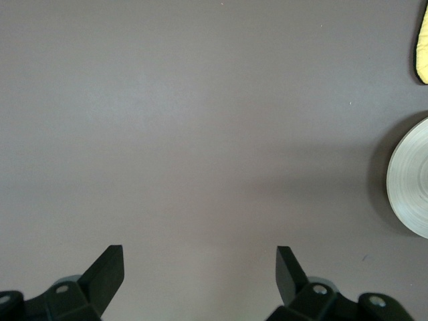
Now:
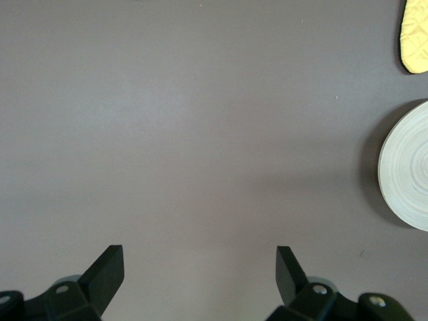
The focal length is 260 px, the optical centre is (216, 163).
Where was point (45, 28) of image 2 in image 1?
[64, 16]
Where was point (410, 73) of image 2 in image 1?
[424, 83]
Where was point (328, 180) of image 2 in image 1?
[337, 185]
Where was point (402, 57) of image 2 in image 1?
[417, 68]
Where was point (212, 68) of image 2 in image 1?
[230, 67]
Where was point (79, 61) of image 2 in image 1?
[97, 52]
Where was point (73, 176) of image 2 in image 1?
[82, 167]
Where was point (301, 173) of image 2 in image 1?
[311, 176]
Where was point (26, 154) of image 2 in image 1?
[36, 142]
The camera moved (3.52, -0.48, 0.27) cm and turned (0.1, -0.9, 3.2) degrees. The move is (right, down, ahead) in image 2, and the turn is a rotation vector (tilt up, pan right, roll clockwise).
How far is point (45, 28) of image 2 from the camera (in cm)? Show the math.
Same point in image 1: (64, 16)
Lens distortion: small
Corrected for the turn = (64, 16) rotated by (-0.1, 0.9, -3.2) degrees = (62, 26)
Parallax in x = 62 − 45 = 17 px
Pixels from centre = 62 − 216 = -154 px
Depth = (focal length × move right − pixels from centre × move ahead) ÷ parallax = (260 × 3.52 − (-154) × 0.27) ÷ 17 = (915.2 − (-41.58)) ÷ 17 = 956.78 ÷ 17 = 56.3 cm
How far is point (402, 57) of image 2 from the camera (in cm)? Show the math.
Same point in image 1: (417, 68)
Lens distortion: small
Corrected for the turn = (417, 68) rotated by (-0.1, 0.9, -3.2) degrees = (418, 56)
Parallax in x = 418 − 402 = 16 px
Pixels from centre = 418 − 216 = 202 px
Depth = (focal length × move right − pixels from centre × move ahead) ÷ parallax = (260 × 3.52 − 202 × 0.27) ÷ 16 = (915.2 − 54.54) ÷ 16 = 860.66 ÷ 16 = 53.8 cm
